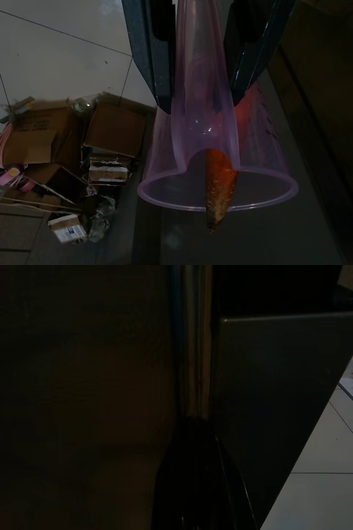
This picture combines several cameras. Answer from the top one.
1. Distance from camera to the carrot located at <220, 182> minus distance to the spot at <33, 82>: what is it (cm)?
-81 centimeters, approximately.
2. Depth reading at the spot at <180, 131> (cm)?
It's roughly 9 centimeters from the lens.
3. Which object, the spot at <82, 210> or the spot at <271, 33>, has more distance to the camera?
That's the spot at <82, 210>.
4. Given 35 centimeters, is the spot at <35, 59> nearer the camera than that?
nope
